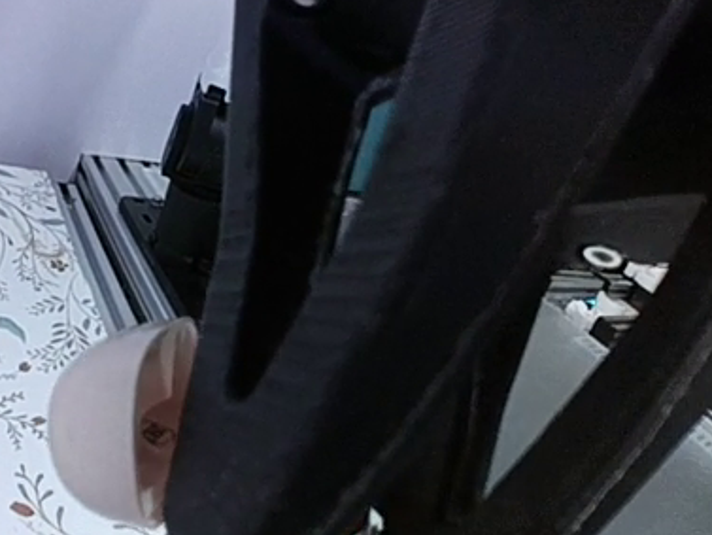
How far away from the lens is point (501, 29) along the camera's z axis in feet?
0.135

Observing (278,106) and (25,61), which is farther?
(25,61)

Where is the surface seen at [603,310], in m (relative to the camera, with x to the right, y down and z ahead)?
(0.311, 0.056, 0.771)

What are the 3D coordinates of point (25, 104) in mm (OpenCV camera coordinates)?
(-325, -160, 563)

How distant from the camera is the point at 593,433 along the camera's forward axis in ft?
0.180

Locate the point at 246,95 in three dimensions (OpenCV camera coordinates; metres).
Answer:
(-0.012, -0.020, 0.072)

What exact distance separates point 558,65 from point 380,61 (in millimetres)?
40

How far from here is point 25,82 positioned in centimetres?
55.3

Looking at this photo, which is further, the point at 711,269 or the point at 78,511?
the point at 78,511

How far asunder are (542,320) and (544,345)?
0.226 feet

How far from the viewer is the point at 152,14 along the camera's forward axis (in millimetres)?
593

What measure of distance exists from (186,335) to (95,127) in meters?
0.622

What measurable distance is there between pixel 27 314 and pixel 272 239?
14.17 inches

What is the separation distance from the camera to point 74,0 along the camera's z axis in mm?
541

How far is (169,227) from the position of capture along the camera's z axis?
1.549ft

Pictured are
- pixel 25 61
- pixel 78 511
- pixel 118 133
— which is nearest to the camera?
pixel 78 511

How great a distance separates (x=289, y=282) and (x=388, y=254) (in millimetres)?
23

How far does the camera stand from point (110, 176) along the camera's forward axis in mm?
601

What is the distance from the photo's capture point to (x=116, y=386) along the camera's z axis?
6.3 centimetres

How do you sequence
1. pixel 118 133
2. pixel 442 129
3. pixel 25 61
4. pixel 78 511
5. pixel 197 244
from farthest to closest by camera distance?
pixel 118 133
pixel 25 61
pixel 197 244
pixel 78 511
pixel 442 129

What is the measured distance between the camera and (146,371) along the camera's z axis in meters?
0.065

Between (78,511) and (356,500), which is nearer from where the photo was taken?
(356,500)

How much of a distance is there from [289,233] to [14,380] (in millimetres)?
307
